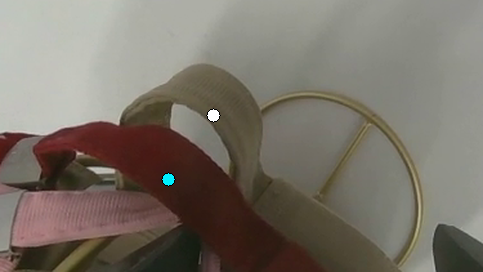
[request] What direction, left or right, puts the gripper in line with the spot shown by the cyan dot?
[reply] Left
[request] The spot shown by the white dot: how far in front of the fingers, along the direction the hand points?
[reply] 0.02 metres
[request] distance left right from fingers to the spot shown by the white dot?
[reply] Left by 0.03 metres
